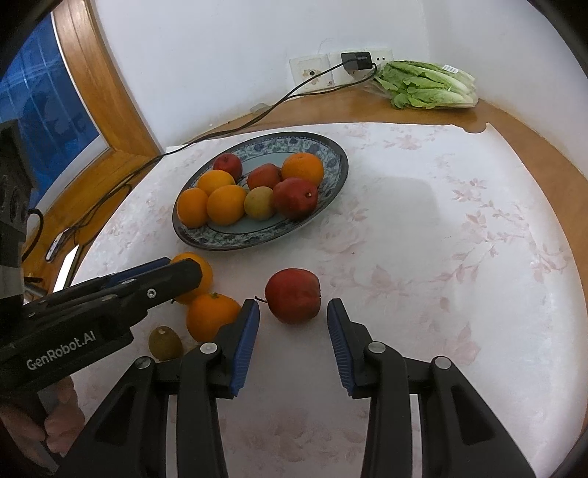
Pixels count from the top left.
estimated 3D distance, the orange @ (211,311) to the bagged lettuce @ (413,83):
433mm
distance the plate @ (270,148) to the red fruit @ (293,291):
202mm
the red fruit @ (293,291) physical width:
29mm
